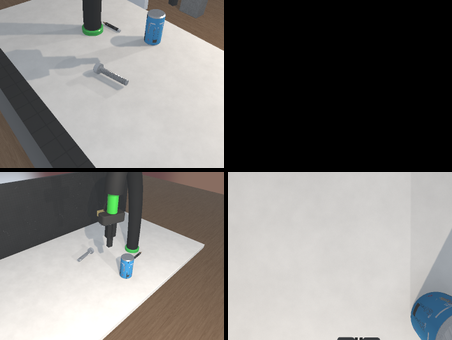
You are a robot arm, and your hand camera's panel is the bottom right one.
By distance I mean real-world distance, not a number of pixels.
range the spot at (x=404, y=228) to the spot at (x=357, y=289) - 103 mm.
range the spot at (x=279, y=291) to the spot at (x=393, y=260) - 159 mm.
range the spot at (x=426, y=285) to the spot at (x=382, y=296) - 60 mm.
the spot at (x=415, y=215) distance from lens - 318 mm.
